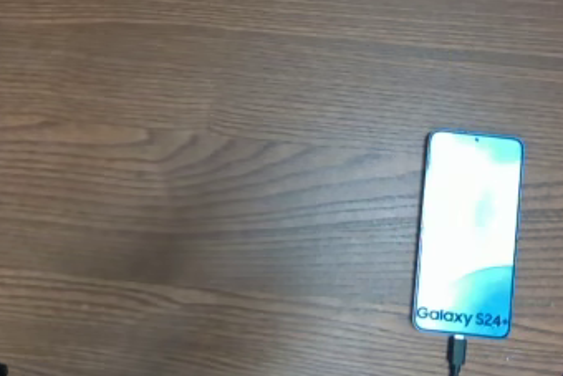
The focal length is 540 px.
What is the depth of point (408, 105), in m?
0.435
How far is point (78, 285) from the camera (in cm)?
42.7
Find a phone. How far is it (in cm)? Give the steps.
Position in the image: (474, 163)
Edge pixels: (460, 333), (477, 135)
Apparent size = √((477 - 460)² + (333 - 135)²) = 199 px
Real size ≈ 15.5 cm
Depth = focal length × real size / apparent size = 540 × 15.5 / 199 = 42.1 cm
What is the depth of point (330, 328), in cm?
42.2
